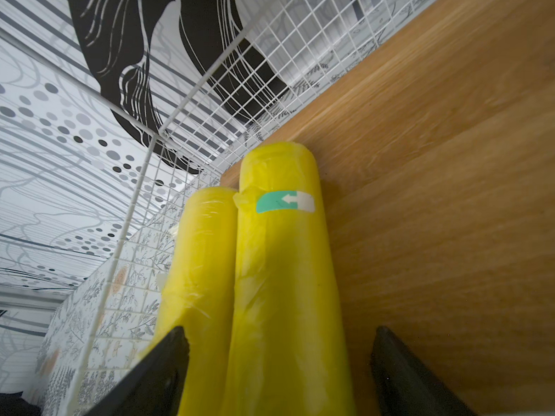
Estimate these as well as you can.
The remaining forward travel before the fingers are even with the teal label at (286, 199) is 1.6 in.
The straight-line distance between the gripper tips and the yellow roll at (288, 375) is 0.7 in.
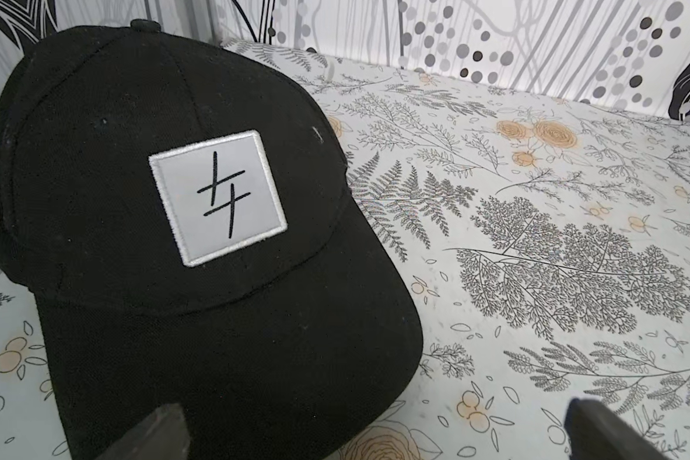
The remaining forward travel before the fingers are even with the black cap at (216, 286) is 3.2 in.
